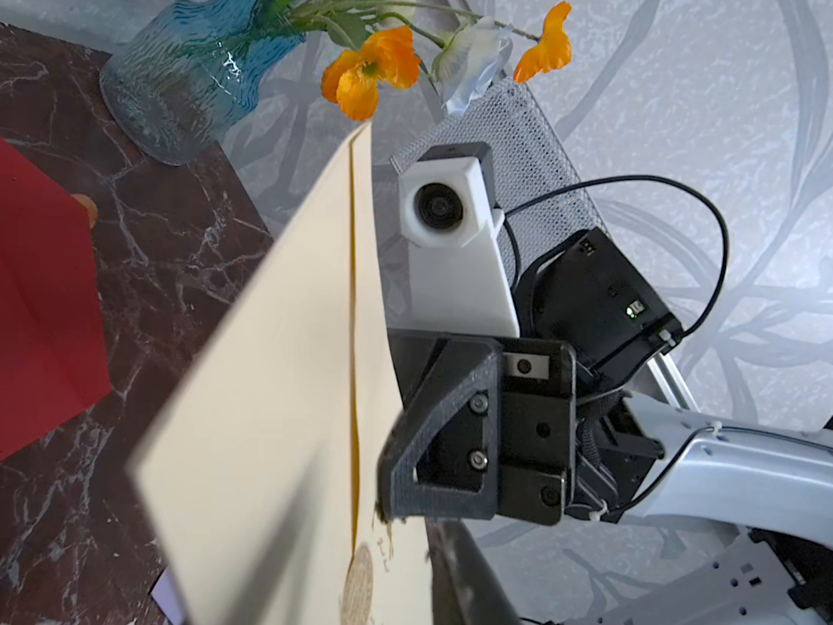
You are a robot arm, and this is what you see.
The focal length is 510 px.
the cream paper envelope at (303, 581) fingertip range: 1.4cm
